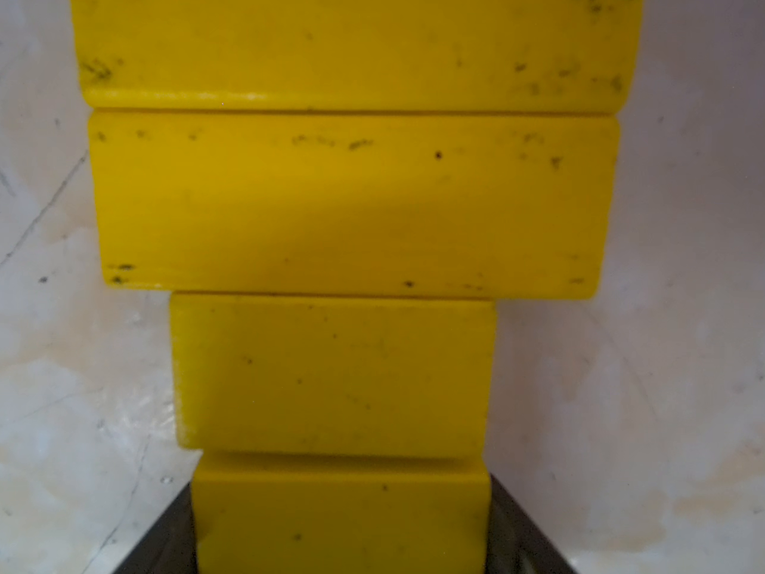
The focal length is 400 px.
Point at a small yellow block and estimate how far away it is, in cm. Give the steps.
Position in the image: (340, 528)
Edge pixels: (196, 526), (486, 531)
Apparent size = sqrt((486 - 196)^2 + (531 - 526)^2) = 290 px
True size ≈ 5.9 cm
Distance from the camera = focal length * true size / apparent size = 400 * 5.9 / 290 = 8.1 cm
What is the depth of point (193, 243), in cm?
7.3
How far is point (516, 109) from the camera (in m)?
0.067
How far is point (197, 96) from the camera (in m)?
0.067
